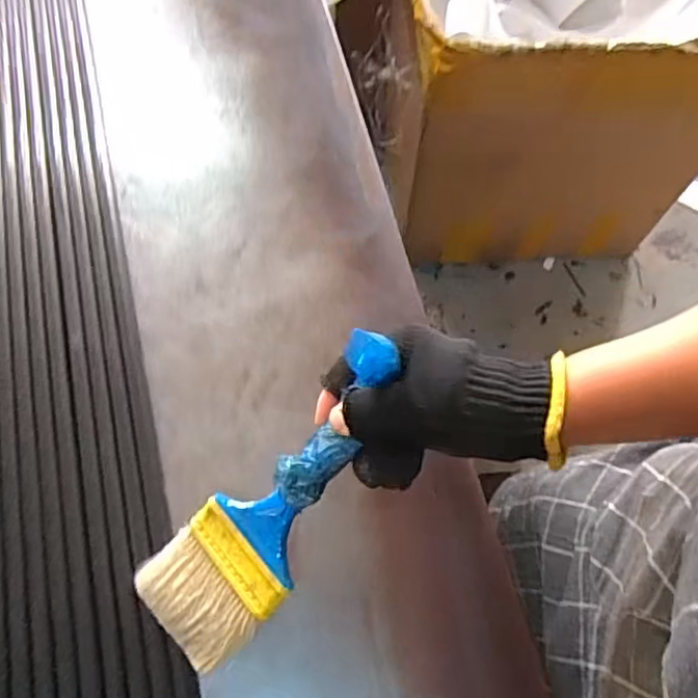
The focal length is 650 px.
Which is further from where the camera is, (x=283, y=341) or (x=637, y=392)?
(x=283, y=341)

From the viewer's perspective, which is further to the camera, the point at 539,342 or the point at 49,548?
the point at 539,342

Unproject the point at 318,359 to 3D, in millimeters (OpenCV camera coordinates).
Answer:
(-22, 8, 463)

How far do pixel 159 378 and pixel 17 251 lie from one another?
0.536ft

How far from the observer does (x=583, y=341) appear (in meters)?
1.315

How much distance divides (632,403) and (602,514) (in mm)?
167

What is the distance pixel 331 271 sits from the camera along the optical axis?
0.491 meters

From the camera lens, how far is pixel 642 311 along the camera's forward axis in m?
1.331

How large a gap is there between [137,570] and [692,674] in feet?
0.982

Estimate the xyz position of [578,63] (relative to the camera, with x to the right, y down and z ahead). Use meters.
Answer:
(0.318, -0.396, 0.898)

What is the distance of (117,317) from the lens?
48.3cm

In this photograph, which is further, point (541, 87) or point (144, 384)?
point (541, 87)

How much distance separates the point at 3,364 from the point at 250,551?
23.8cm

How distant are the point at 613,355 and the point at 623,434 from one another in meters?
0.045

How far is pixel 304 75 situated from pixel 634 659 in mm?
510

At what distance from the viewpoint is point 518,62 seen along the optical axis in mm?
890

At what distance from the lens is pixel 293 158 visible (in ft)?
1.763

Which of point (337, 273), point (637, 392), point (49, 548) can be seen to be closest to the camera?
point (637, 392)

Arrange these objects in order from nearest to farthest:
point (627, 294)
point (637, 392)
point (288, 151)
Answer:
point (637, 392)
point (288, 151)
point (627, 294)

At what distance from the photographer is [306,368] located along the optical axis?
1.508 feet

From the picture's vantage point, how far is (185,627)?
37.7 centimetres

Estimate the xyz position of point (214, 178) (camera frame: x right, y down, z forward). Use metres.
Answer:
(-0.110, -0.140, 0.528)

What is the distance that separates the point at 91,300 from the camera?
48.8 cm
